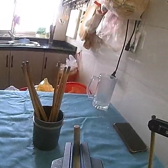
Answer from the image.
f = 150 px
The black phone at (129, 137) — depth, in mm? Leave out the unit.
504

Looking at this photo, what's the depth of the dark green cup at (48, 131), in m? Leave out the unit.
0.343

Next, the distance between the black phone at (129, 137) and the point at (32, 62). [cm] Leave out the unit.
131.5

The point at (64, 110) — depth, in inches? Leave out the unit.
23.4

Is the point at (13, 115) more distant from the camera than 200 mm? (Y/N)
Y

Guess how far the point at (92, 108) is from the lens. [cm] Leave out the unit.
66.3

